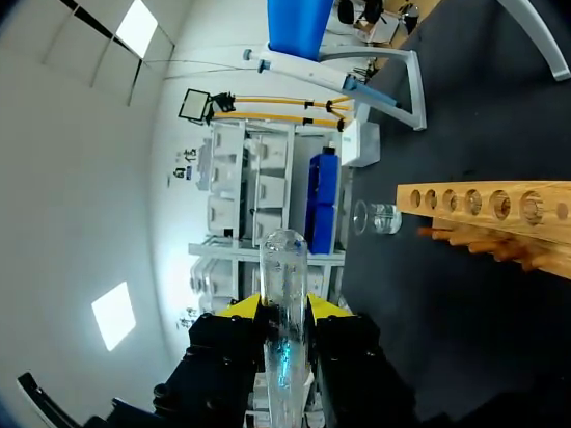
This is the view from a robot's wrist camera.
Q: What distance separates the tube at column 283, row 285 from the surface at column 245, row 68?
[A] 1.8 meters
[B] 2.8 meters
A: B
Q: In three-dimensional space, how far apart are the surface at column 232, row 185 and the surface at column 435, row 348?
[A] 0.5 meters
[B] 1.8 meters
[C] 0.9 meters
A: B
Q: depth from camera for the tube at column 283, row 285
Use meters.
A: 0.1 meters
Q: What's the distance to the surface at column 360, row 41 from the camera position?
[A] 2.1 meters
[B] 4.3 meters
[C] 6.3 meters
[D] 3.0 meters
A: A
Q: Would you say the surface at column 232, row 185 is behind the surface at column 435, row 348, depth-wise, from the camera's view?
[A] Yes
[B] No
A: A
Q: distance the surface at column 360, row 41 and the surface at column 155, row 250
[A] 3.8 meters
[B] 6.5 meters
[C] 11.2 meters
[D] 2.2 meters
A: A
